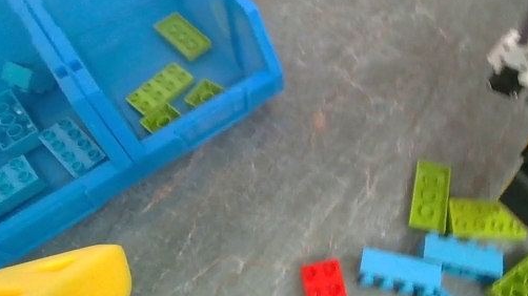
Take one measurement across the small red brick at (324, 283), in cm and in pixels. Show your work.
Real span ≈ 3.3 cm
Opposite edges: (303, 288), (344, 279)
Span in pixels = √((344 - 303)² + (288 - 279)²) = 42 px
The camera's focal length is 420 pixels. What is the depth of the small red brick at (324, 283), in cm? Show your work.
Distance from the camera = focal length · real span / span in pixels = 420 · 3.3 / 42 = 33.0 cm
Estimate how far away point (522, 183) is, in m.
0.28
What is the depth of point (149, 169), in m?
0.36
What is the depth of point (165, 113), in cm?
40.6
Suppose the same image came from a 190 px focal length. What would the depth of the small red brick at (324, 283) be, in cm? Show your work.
Distance from the camera = focal length · real span / span in pixels = 190 · 3.3 / 42 = 14.9 cm
